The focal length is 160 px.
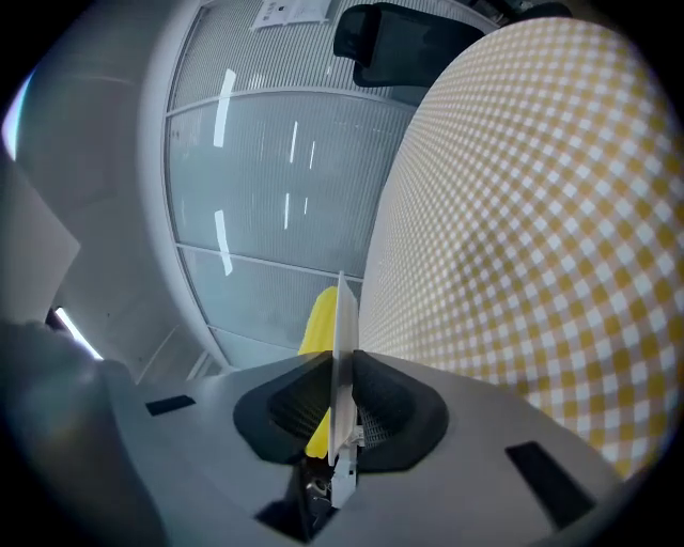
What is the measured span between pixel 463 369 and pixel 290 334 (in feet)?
5.209

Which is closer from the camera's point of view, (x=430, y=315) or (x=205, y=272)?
(x=430, y=315)

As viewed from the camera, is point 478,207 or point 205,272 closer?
point 478,207

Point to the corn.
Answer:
(319,319)

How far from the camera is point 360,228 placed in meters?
0.927

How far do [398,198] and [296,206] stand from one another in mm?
611

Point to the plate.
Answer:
(344, 322)

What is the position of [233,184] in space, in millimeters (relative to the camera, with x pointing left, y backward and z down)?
(674, -802, -540)

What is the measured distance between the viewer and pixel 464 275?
0.567 feet

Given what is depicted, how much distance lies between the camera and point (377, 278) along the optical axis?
589 mm

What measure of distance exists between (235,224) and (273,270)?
0.410m

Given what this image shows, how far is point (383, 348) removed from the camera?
39.1 cm

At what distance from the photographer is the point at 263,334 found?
153.4 cm

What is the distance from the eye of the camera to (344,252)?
1.014m

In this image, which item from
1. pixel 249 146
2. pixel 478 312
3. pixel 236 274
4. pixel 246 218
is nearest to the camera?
pixel 478 312

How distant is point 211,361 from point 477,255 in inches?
131.81

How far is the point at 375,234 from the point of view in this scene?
0.745m

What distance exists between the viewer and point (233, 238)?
3.255ft

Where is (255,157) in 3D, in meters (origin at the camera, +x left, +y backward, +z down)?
(0.493, -0.728, -0.645)
